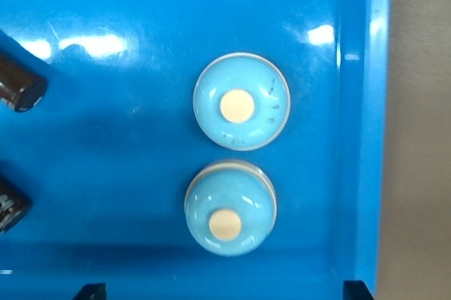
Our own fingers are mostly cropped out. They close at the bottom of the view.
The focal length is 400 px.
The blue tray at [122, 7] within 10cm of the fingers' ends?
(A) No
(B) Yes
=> (A) No
